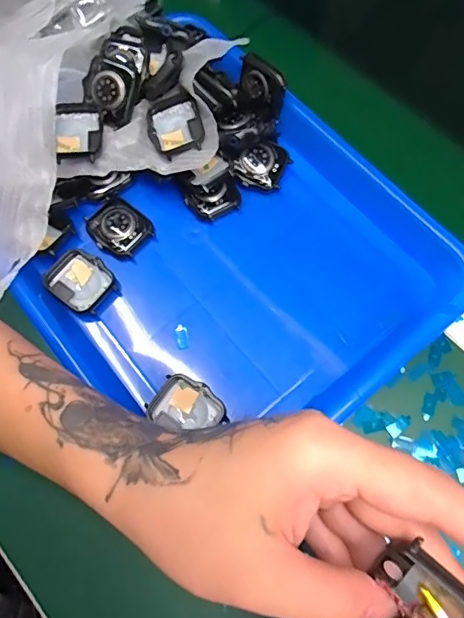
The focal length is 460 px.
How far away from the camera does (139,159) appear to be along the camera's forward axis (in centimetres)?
32.8

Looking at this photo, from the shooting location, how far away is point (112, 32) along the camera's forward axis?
34.3 centimetres

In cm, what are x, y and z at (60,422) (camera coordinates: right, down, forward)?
(-7.2, 4.8, 19.3)

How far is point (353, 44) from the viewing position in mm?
817

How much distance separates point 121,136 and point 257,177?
10.3 centimetres

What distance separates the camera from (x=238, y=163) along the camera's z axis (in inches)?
13.50

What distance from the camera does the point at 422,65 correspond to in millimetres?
824

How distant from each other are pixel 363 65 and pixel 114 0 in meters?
0.627

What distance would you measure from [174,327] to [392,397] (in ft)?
0.506

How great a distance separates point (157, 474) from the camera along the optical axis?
0.563 ft

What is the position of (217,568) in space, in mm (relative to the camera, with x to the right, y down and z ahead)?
(-5, 89, 157)

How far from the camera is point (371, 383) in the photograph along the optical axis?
0.281 metres

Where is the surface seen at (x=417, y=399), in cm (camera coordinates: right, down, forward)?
(12.3, 6.0, 30.3)

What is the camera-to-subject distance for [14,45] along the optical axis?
307 mm

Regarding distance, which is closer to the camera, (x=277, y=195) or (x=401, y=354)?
(x=401, y=354)

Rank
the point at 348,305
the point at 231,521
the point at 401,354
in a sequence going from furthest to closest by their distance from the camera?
1. the point at 348,305
2. the point at 401,354
3. the point at 231,521

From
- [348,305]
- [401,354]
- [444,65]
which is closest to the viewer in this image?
[401,354]

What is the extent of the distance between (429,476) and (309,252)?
0.705 feet

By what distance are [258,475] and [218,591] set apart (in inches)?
1.65

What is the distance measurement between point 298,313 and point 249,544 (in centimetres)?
19.1

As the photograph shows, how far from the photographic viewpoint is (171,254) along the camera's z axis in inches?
13.31

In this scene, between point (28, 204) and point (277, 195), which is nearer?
point (28, 204)
